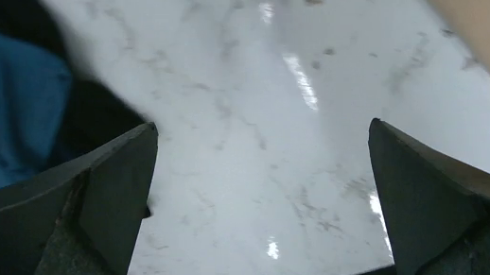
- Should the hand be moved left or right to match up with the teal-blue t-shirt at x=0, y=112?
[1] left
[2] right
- 1
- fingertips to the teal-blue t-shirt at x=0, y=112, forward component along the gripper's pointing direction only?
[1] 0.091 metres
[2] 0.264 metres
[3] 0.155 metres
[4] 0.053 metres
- 4
